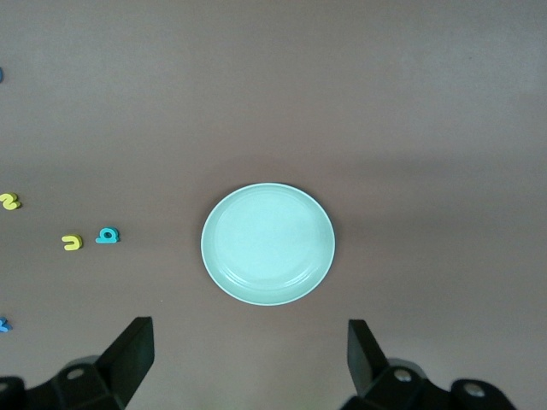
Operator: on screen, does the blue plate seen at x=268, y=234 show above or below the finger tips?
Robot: In the picture, the blue plate seen at x=268, y=234 is above the finger tips.
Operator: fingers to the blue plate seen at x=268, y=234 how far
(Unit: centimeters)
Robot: 34.4 centimeters in a straight line.
